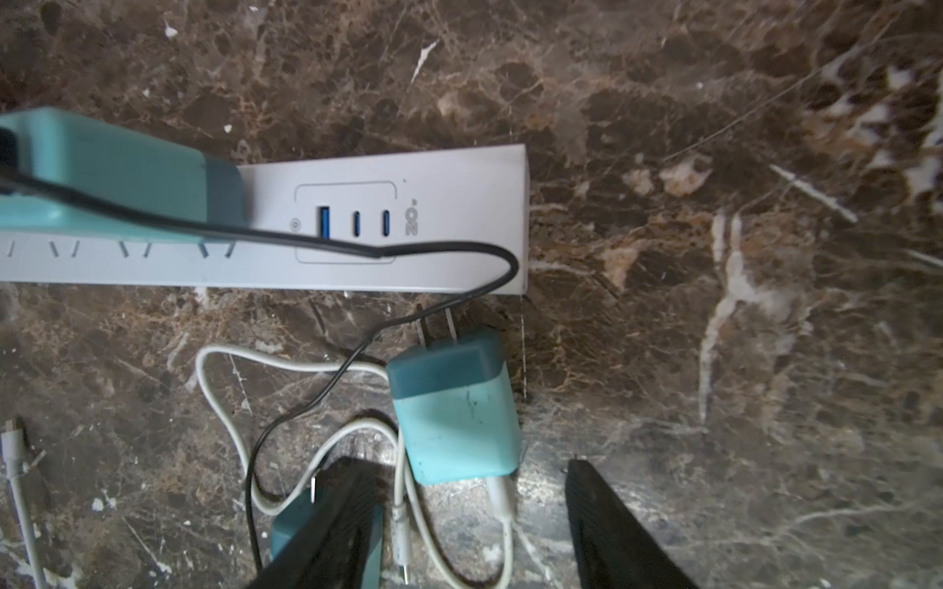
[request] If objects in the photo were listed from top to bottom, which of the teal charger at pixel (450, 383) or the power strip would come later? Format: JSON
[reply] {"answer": "the teal charger"}
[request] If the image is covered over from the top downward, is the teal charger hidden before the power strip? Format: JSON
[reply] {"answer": "no"}
